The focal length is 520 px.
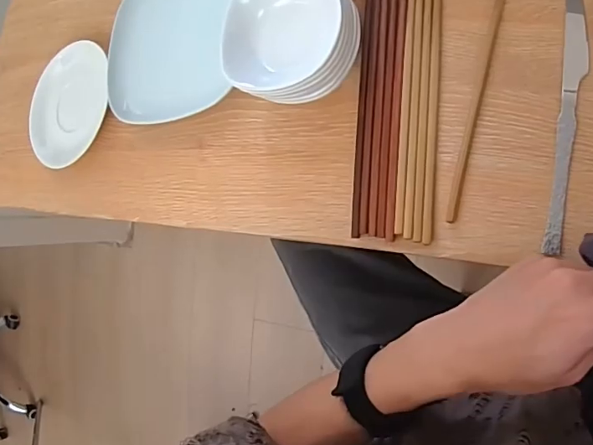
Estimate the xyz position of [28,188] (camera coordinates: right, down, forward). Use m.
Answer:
(-0.354, -0.051, 0.608)

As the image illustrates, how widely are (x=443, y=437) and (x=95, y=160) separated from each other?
452mm

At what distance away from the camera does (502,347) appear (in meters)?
0.257

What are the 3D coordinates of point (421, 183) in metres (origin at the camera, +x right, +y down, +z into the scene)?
(0.094, -0.030, 0.383)

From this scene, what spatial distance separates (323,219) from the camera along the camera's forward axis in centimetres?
41.8

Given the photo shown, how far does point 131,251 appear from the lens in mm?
1547

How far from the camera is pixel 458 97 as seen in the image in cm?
37.8

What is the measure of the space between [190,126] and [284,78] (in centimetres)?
14.0

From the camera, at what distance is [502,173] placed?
36.0 cm

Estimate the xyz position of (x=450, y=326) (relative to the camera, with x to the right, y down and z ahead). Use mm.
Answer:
(91, 61, 292)

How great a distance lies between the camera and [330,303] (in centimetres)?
66.5

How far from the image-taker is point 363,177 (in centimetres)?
40.0

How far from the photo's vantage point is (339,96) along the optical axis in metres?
0.417

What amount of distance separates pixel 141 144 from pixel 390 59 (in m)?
0.264

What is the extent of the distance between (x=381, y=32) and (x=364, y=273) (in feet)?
1.078

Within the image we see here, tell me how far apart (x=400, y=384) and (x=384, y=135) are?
194 millimetres

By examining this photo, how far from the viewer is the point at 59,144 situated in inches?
21.60
